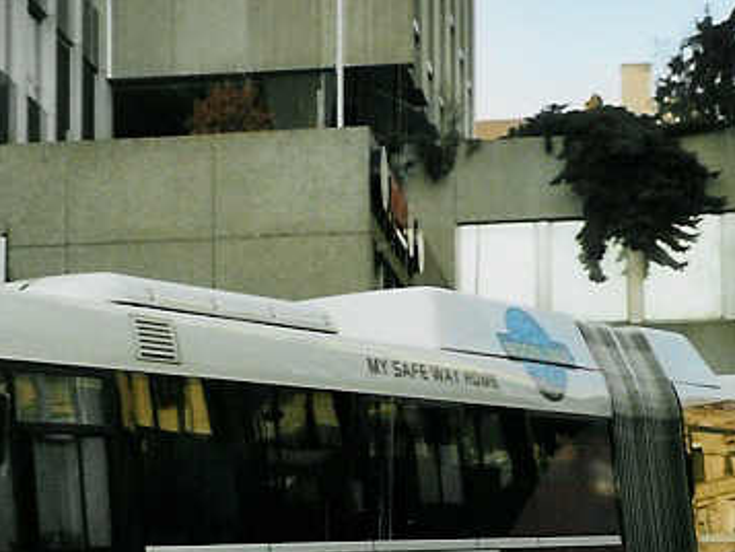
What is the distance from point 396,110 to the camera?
89.6ft

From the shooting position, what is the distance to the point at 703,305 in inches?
753

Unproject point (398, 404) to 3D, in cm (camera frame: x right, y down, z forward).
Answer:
(22, 92, 1446)

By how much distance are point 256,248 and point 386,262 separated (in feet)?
6.63

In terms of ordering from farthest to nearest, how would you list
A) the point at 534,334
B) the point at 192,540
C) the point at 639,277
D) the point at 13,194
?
the point at 13,194 > the point at 639,277 > the point at 534,334 > the point at 192,540

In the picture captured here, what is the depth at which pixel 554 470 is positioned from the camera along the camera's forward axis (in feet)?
53.9

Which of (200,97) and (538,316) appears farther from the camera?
(200,97)

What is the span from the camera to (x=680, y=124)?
15.8 meters

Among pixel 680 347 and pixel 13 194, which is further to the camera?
pixel 13 194

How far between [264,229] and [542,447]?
11638 millimetres

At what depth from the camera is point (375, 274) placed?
27528mm

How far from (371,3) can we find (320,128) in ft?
12.9

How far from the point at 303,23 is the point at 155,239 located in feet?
12.0

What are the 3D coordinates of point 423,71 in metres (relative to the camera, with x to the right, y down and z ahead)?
(0.65, -2.41, 24.11)

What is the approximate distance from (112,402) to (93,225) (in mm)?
15575

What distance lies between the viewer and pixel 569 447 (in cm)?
1675

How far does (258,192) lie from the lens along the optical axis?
89.9 ft

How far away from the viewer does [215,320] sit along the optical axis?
510 inches

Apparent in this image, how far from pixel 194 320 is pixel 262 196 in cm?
1483

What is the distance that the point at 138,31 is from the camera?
1164 inches

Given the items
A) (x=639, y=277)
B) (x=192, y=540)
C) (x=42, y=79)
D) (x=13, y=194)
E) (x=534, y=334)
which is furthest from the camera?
(x=42, y=79)

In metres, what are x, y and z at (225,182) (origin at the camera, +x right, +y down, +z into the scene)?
(-1.92, -1.26, 27.45)

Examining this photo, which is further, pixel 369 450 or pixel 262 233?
pixel 262 233
